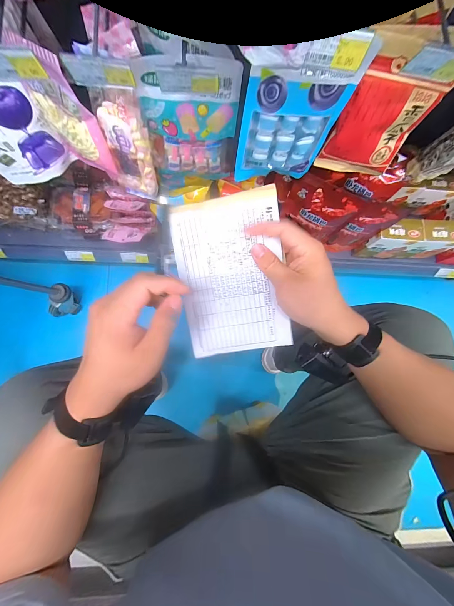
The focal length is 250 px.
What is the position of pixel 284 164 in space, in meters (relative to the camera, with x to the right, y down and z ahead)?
(0.122, -0.293, 0.523)

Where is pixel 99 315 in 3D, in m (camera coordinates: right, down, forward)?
(-0.119, 0.012, 0.229)

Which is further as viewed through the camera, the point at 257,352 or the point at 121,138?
the point at 257,352

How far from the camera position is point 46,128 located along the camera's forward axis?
1.569ft

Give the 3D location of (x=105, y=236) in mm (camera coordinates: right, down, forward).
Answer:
(-316, -172, 645)

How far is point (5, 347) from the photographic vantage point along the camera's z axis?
1.094 meters

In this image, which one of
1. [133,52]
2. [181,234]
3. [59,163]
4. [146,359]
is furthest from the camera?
[59,163]

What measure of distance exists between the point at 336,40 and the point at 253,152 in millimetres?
209

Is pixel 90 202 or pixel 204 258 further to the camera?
pixel 90 202

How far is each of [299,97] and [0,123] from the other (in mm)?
522

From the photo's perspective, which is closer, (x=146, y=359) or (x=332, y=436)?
(x=146, y=359)

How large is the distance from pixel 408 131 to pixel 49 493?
0.733 meters

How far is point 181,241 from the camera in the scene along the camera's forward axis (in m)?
0.302

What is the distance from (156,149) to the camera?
1.740 ft

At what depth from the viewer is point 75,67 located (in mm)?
328

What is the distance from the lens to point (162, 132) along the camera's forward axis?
0.474 metres

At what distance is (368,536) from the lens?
0.286 meters

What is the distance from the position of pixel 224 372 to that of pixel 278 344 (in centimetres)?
64.3

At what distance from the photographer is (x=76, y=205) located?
657mm

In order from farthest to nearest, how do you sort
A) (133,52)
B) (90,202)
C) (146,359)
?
1. (90,202)
2. (133,52)
3. (146,359)

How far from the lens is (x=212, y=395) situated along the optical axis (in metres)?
0.907

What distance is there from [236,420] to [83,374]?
1.886 feet

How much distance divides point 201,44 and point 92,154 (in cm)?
26.6
